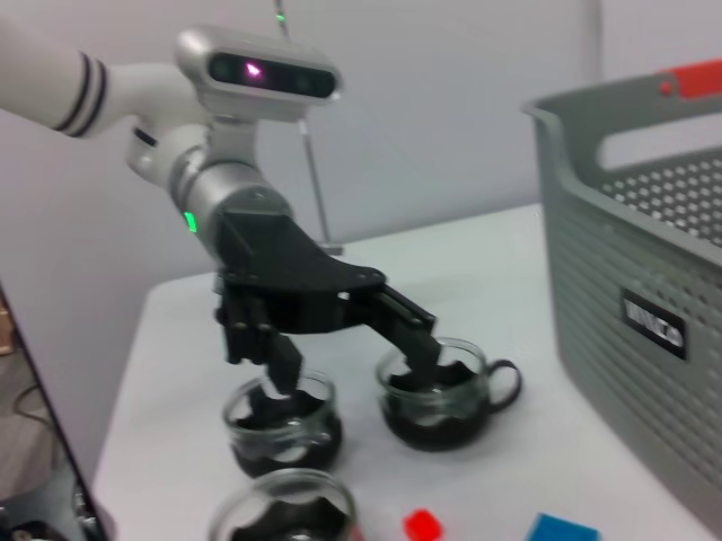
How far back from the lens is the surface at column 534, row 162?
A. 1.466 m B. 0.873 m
B
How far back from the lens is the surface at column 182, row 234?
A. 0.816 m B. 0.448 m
A
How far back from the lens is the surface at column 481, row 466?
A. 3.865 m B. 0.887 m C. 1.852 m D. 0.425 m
D
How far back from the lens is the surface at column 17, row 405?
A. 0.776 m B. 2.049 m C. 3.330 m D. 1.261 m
B
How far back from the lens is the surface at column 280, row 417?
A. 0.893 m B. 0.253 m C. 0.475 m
C
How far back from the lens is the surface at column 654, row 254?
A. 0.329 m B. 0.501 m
A
